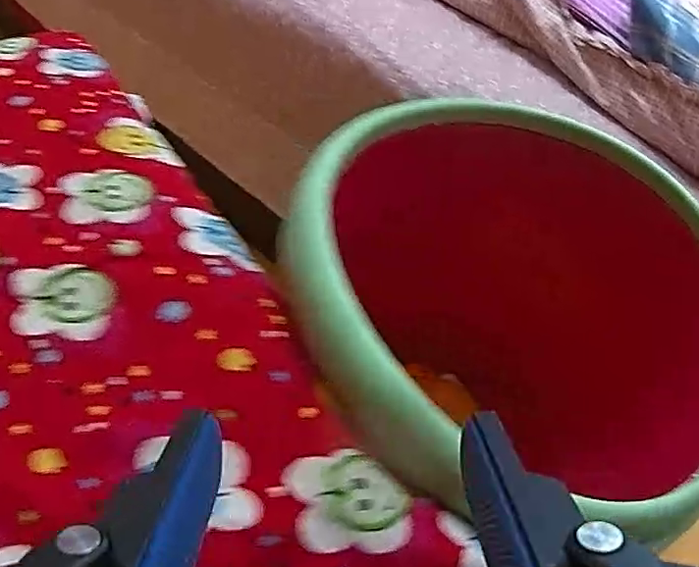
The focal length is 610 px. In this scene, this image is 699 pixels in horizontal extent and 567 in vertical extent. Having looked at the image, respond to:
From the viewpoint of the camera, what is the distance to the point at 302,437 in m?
0.190

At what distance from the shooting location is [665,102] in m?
0.582

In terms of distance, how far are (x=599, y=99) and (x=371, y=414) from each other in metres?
0.579

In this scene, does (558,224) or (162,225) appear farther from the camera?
(558,224)

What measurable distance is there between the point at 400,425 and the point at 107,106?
216 mm

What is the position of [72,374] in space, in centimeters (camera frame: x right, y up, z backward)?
(-9.4, -3.1, -18.9)

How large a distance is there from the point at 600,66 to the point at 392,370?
0.584 metres

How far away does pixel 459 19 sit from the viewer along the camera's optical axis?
2.352 feet

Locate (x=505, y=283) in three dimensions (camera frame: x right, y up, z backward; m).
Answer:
(0.104, -0.001, -0.393)

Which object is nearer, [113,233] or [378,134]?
[113,233]

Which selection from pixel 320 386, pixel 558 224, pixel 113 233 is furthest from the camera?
pixel 558 224

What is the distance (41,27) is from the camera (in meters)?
1.025

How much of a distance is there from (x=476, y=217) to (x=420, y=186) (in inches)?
1.93

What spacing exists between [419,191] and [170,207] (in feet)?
0.482

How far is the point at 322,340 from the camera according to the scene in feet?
0.665

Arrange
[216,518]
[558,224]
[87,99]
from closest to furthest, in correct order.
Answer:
[216,518] → [87,99] → [558,224]

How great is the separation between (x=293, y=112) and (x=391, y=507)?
62.5cm

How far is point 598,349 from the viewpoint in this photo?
1.222 feet

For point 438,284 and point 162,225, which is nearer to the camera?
point 162,225

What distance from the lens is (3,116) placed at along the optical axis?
0.259 meters

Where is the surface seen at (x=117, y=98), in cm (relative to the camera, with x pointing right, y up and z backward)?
(-12.2, 9.7, -29.0)

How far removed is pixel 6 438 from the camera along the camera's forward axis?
0.168m

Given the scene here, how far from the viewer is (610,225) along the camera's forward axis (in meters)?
0.341
